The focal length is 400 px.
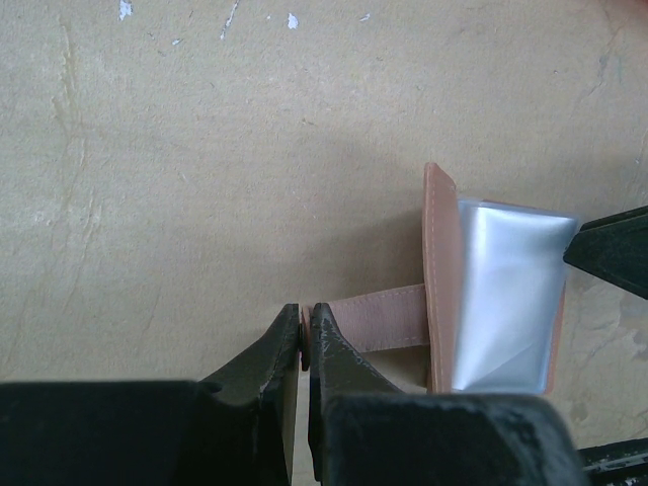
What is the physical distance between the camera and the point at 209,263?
17.6 cm

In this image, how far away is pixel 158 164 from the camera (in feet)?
0.55

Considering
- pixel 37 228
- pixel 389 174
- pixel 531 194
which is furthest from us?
pixel 531 194

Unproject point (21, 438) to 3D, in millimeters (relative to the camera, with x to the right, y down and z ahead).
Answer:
(-23, 15, 30)

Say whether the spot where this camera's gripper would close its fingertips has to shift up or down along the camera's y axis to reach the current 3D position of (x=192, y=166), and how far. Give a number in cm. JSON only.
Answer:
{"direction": "up", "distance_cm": 6.0}

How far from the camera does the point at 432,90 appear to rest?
0.20m

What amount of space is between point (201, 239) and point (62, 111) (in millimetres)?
75

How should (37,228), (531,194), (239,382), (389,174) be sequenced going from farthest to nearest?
(531,194) → (389,174) → (37,228) → (239,382)

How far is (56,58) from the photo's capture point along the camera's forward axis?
157 mm

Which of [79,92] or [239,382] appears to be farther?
[79,92]

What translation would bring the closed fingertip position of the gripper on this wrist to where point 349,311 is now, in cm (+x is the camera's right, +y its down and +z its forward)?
(1.7, 0.2, 1.4)

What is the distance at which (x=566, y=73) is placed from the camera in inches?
8.87

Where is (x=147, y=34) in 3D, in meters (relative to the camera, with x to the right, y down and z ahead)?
(-0.077, -0.090, 0.165)

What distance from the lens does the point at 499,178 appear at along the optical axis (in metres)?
0.21

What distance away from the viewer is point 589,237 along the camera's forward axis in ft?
0.49

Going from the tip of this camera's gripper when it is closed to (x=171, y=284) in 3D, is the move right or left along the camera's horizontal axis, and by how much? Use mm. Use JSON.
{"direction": "left", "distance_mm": 61}

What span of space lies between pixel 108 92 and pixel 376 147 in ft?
0.40

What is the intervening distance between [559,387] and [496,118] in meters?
0.16

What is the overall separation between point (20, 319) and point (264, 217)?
0.11 meters

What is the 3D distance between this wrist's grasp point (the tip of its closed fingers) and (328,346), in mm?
51

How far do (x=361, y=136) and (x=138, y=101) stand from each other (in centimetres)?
10.1

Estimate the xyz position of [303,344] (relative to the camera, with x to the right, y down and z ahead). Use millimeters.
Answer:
(-7, 26, 104)

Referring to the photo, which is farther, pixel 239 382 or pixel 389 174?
pixel 389 174

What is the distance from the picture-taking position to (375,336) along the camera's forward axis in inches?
6.37

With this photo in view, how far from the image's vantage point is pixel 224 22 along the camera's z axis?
17.4 centimetres

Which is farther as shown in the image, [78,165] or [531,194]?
[531,194]

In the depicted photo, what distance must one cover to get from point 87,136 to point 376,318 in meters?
0.14
